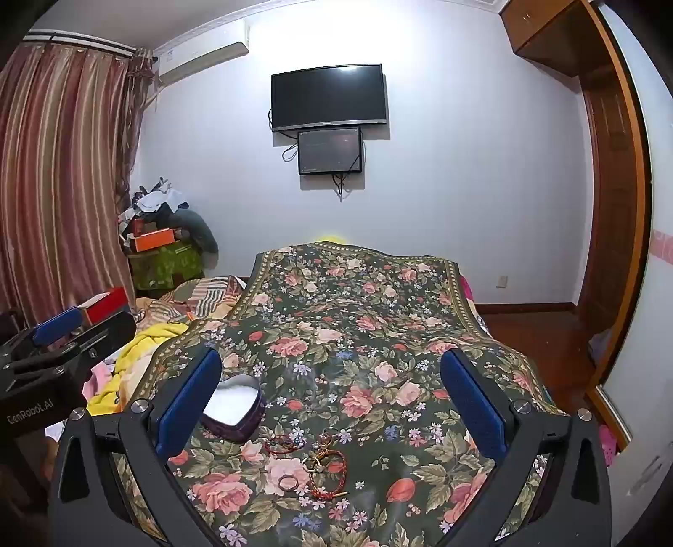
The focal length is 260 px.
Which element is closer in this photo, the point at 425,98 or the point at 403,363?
the point at 403,363

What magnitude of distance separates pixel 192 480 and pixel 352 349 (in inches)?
12.22

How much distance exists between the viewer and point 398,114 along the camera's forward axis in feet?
4.415

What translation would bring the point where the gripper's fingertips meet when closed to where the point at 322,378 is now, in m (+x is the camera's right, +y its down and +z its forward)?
(-0.009, 0.114, 0.240)

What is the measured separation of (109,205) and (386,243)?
2.041m

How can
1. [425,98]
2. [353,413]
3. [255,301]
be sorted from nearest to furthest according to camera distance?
1. [353,413]
2. [255,301]
3. [425,98]

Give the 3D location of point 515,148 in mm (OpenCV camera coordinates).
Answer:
(1256, -869, 1247)

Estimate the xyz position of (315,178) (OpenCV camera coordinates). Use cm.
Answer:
(-8.2, -63.8, 158.4)

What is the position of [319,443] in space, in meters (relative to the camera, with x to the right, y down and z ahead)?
(-0.011, 0.199, 0.267)

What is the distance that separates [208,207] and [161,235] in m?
0.463

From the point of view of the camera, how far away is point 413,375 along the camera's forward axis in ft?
1.081

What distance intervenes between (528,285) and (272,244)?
1950 mm

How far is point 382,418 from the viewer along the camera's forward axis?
279mm

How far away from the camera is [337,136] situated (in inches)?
55.11

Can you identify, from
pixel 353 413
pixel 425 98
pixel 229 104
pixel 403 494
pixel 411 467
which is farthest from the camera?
pixel 229 104

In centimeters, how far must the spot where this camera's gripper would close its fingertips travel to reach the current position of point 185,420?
7.9

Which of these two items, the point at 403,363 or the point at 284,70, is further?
the point at 284,70

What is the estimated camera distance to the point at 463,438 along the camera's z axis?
0.197 meters

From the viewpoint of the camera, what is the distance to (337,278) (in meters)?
0.894

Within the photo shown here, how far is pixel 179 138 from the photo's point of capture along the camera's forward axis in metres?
1.609

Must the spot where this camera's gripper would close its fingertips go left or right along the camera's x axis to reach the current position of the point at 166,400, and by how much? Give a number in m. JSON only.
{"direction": "left", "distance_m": 0.055}

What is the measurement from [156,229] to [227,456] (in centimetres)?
164.9

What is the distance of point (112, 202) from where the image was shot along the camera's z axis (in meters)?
1.378

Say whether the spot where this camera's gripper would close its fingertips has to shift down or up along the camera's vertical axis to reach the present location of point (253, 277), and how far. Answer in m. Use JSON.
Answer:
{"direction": "up", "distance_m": 0.040}

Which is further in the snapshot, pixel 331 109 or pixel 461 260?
pixel 461 260

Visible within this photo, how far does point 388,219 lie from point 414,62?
112.1 cm

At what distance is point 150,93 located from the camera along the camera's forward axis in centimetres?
147.2
